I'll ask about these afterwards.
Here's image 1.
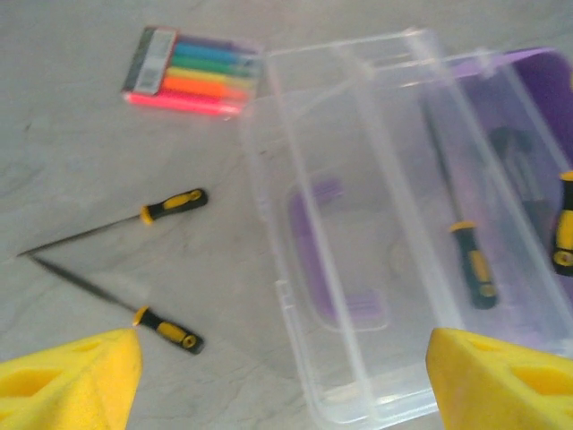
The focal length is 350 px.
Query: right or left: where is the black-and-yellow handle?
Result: right
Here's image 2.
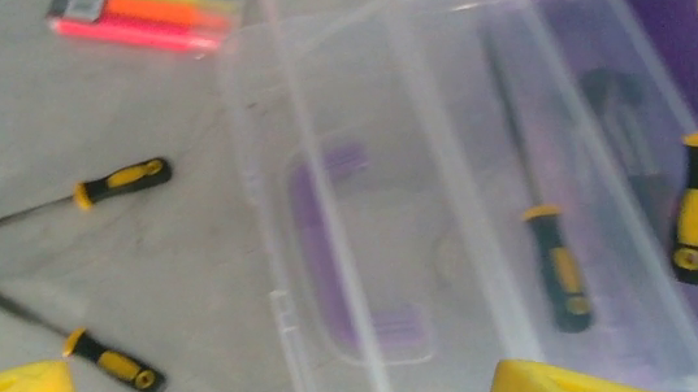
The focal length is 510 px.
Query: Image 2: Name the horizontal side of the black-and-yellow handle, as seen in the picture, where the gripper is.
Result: left
